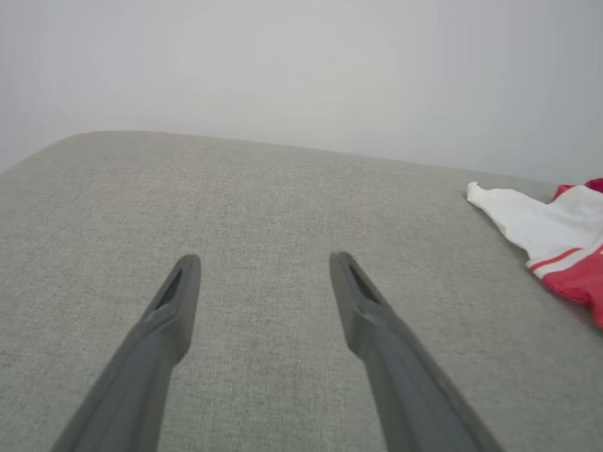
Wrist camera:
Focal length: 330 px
Operator: Which has the larger depth value, the spot at pixel (512, 93) or the spot at pixel (473, 293)? Answer in a sentence.
Robot: When the spot at pixel (512, 93) and the spot at pixel (473, 293) are compared by camera distance, the farther is the spot at pixel (512, 93).
Operator: From the camera, how far is the spot at pixel (575, 277) (centimetres)? Answer in a sentence.
Robot: The spot at pixel (575, 277) lies at roughly 24.6 cm from the camera.
Operator: Which is more close to camera, the spot at pixel (97, 232) or the spot at pixel (219, 189)? Answer in a sentence.
Robot: Looking at the spot at pixel (97, 232) and the spot at pixel (219, 189), what sits nearer the lens is the spot at pixel (97, 232).
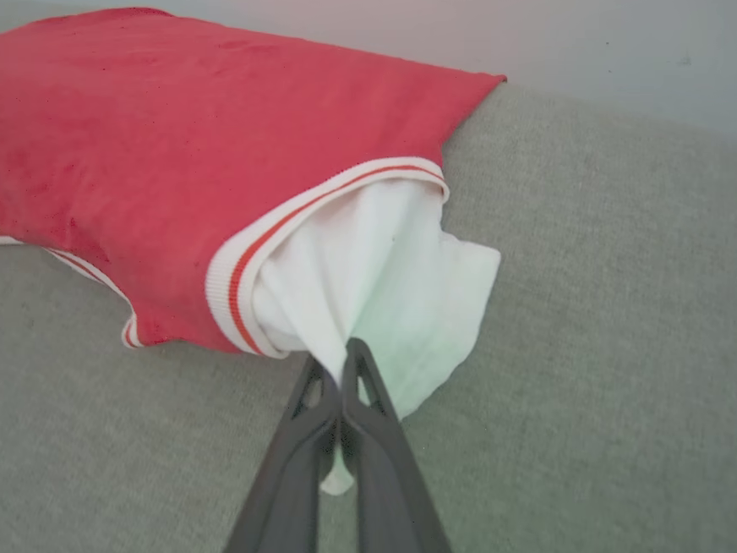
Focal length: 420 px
Operator: Which has the larger depth value, the spot at pixel (117, 44) or the garment near (126, 144)? Answer in a sentence.
Robot: When the spot at pixel (117, 44) and the garment near (126, 144) are compared by camera distance, the farther is the spot at pixel (117, 44).
Operator: From the camera, how far is the spot at pixel (506, 333) (centimetres)? Answer in a sentence.
Robot: The spot at pixel (506, 333) lies at roughly 20.1 cm from the camera.
Operator: Which is more close to camera, the spot at pixel (34, 317) or the spot at pixel (586, 546)? Answer in a sentence.
Robot: Looking at the spot at pixel (34, 317) and the spot at pixel (586, 546), what sits nearer the lens is the spot at pixel (586, 546).
